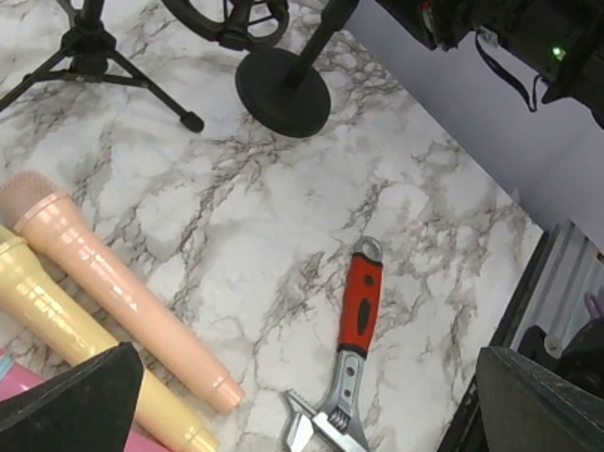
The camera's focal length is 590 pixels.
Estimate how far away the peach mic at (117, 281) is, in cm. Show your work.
Physical size ≈ 23.0 cm
Opposite edges: (7, 181), (242, 396)
Size in the image = √((242 − 7)² + (396 − 181)²) = 319 px
Depth = focal length × physical size / size in the image = 590 × 23.0 / 319 = 42.5 cm
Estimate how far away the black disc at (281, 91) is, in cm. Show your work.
Physical size ≈ 10.9 cm
Opposite edges: (242, 61), (325, 125)
Size in the image = √((325 − 242)² + (125 − 61)²) = 105 px
Depth = focal length × physical size / size in the image = 590 × 10.9 / 105 = 61.2 cm
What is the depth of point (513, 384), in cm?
12.0
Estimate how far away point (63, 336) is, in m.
0.399
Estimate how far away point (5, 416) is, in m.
0.097
